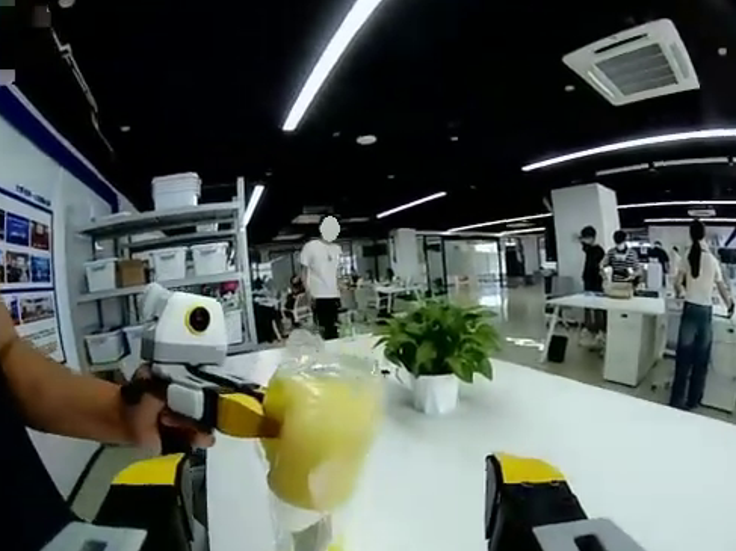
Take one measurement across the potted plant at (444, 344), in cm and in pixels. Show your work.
Real span ~ 25.0 cm
Opposite edges: (420, 303), (467, 381)
Span in the image = sqrt((467 - 420)**2 + (381 - 303)**2) = 91 px
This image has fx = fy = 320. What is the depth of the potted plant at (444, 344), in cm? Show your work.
Depth = focal length * real span / span in the image = 320 * 25.0 / 91 = 87.9 cm
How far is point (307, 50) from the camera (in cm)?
170.6
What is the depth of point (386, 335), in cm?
93.7
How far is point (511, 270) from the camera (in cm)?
571.2
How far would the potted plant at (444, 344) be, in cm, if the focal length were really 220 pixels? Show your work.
Depth = focal length * real span / span in the image = 220 * 25.0 / 91 = 60.4 cm
